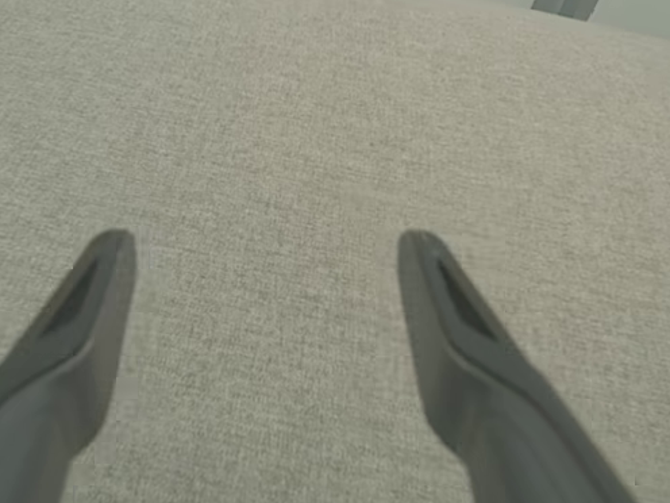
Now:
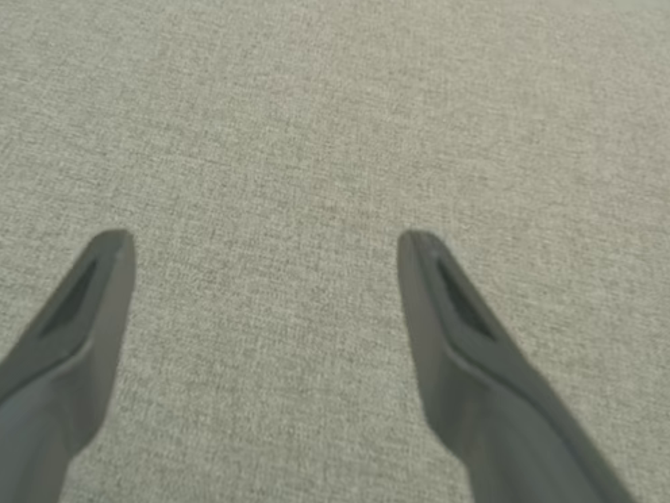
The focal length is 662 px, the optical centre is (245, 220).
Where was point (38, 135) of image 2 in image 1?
[9, 228]
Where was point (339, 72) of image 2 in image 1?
[320, 145]
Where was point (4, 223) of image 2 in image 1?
out of view
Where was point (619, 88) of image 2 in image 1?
[603, 151]
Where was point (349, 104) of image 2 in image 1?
[330, 181]
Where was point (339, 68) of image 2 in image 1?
[320, 141]
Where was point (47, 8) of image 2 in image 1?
[21, 87]
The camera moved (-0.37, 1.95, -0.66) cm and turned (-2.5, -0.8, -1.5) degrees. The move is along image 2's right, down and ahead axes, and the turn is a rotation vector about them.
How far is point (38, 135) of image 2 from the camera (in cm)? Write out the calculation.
Same point in image 1: (9, 228)
Lens distortion: small
Without the rotation = (9, 228) rotated by (2.5, 0.8, 1.5) degrees = (19, 193)
Disparity in y = 193 - 135 = 58 px
Pixels from centre = 193 - 220 = -27 px
Depth = (focal length * move down - pixels from centre * move ahead) / disparity = (662 * 1.95 - (-27) * (-0.66)) / 58 = (1290.9 - 17.82) / 58 = 1273.08 / 58 = 21.9 cm
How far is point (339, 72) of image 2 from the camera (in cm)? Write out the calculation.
Same point in image 1: (320, 145)
Lens distortion: small
Without the rotation = (320, 145) rotated by (2.5, 0.8, 1.5) degrees = (332, 118)
Disparity in y = 118 - 72 = 46 px
Pixels from centre = 118 - 220 = -102 px
Depth = (focal length * move down - pixels from centre * move ahead) / disparity = (662 * 1.95 - (-102) * (-0.66)) / 46 = (1290.9 - 67.32) / 46 = 1223.58 / 46 = 26.6 cm
